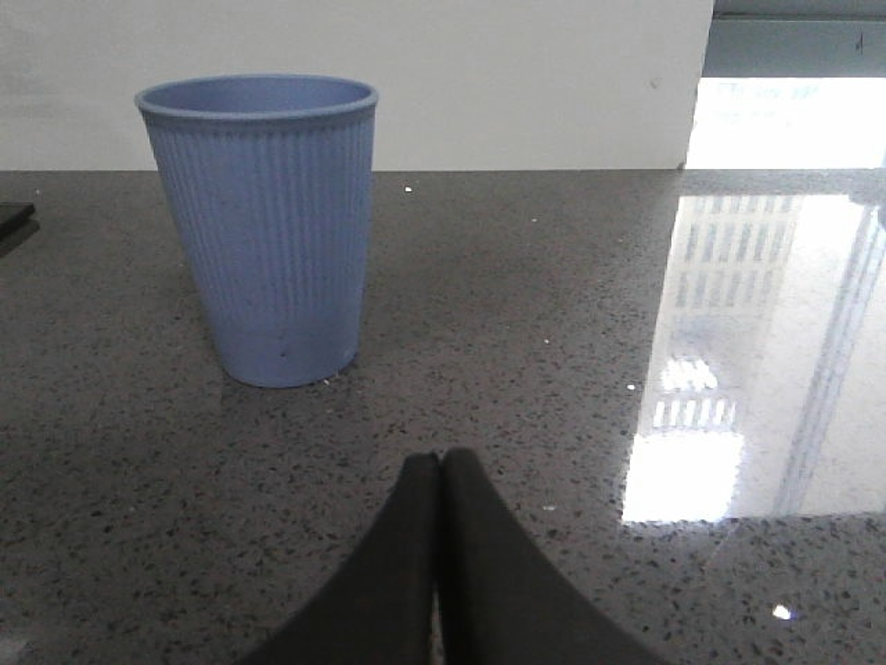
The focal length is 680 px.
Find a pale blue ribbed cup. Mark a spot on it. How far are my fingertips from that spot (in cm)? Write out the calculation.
Where the fingertips would meet: pixel (452, 502), depth ~ 11.7 cm
Pale blue ribbed cup: pixel (263, 229), depth ~ 21.9 cm
Forward = object depth - fingertip depth = 21.9 - 11.7 = 10.2 cm
Right of the fingertips ~ -6.0 cm
Down from the fingertips ~ -6.0 cm
Straight-line distance = sqrt(forward**2 + right**2 + down**2) = sqrt(10.2**2 + (-6.0)**2 + (-6.0)**2) = 13.3 cm
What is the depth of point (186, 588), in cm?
18.3
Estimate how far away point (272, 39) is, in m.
0.497
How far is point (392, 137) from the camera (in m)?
0.532
